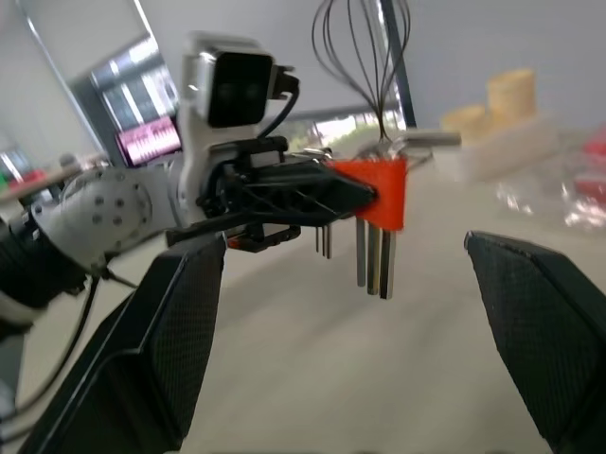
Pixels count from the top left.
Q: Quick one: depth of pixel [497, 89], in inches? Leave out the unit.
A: 20.0
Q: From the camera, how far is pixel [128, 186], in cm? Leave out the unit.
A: 23.8
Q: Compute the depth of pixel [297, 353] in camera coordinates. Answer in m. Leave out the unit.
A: 0.320
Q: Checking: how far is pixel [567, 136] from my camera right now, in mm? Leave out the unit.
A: 523
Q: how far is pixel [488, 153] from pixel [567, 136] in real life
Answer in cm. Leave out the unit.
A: 13.8
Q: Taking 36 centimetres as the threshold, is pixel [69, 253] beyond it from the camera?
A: no
